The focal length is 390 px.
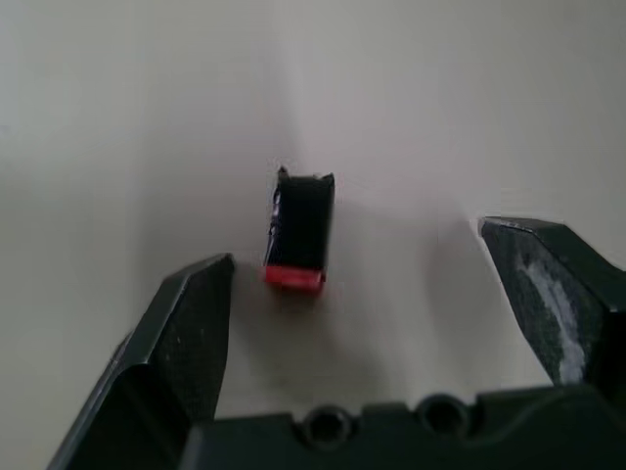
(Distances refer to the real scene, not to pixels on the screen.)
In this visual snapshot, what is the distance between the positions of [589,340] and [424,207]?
58 mm

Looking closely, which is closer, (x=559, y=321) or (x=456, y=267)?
(x=559, y=321)

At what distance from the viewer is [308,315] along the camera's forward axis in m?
0.104

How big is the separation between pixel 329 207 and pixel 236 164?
0.035m

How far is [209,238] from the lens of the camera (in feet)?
0.358

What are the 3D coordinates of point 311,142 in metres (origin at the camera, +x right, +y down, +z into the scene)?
(0.001, -0.029, 0.120)

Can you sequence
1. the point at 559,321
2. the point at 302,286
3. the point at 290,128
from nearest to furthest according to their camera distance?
the point at 559,321 → the point at 302,286 → the point at 290,128

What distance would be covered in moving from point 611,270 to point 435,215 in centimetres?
5.2

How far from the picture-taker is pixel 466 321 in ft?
0.342

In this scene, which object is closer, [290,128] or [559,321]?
[559,321]

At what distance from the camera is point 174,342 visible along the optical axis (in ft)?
0.225

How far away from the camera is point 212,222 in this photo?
11.1 centimetres

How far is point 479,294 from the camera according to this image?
0.106m

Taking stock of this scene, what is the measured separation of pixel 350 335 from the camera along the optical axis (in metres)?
0.103

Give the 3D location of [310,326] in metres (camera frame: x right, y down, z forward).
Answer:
(0.001, 0.025, 0.103)

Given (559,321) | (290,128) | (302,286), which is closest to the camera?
(559,321)

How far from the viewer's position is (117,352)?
64mm

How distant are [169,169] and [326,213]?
51mm

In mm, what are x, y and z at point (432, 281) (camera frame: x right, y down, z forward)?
(35, 13, 107)

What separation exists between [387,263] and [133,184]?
78 millimetres

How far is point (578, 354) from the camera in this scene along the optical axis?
0.213 ft

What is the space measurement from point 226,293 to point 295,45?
8.6 centimetres

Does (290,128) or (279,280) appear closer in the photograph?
(279,280)
